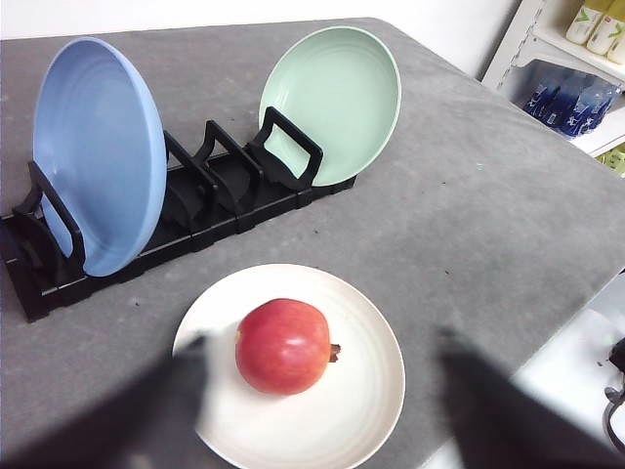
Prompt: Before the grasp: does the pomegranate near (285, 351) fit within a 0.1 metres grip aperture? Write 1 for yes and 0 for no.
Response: 1

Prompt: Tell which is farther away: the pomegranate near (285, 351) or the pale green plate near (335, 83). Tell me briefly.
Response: That's the pale green plate.

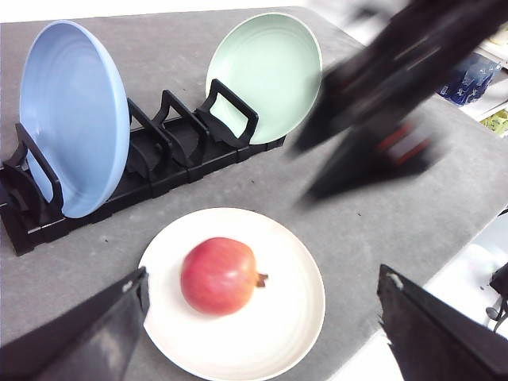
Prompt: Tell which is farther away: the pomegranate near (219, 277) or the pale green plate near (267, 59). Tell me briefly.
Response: That's the pale green plate.

